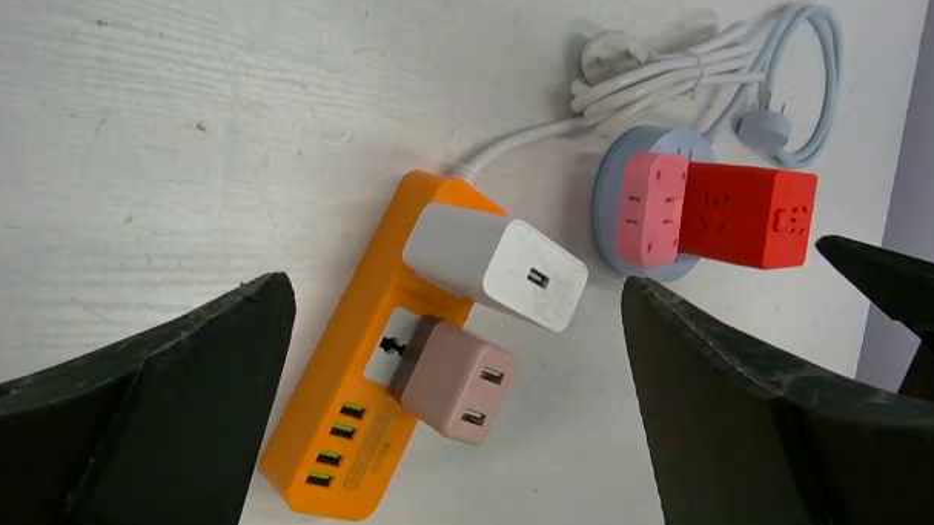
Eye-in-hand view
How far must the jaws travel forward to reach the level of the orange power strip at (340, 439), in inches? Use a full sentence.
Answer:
The forward offset of the orange power strip at (340, 439) from the gripper's fingertips along the approach axis is 0.3 inches.
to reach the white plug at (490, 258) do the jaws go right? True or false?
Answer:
True.
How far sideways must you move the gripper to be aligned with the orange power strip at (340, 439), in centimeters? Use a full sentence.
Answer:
The lateral move that lines the hand up with the orange power strip at (340, 439) is 5.3 centimeters to the left.
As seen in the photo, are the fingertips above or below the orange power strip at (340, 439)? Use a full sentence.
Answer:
In the photo, the fingertips are above the orange power strip at (340, 439).
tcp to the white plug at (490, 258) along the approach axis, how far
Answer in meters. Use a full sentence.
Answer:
Depth-wise, along the approach, the white plug at (490, 258) lies in front of the fingers by 0.048 meters.
